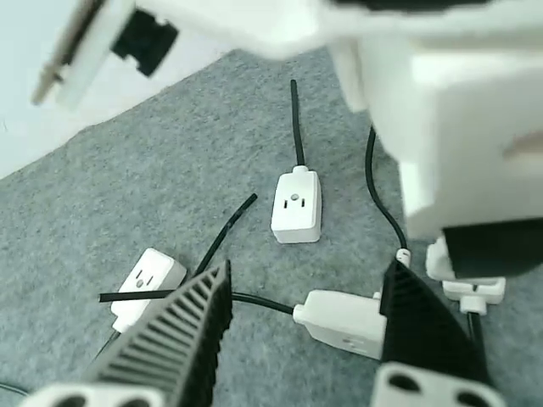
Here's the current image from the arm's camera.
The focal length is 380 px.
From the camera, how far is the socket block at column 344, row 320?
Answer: 188 mm
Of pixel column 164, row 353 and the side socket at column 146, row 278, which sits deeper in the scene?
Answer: the side socket at column 146, row 278
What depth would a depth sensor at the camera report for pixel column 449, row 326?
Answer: 91 mm
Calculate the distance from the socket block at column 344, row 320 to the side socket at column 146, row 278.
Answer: 137 mm
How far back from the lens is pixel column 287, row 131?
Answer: 331 mm
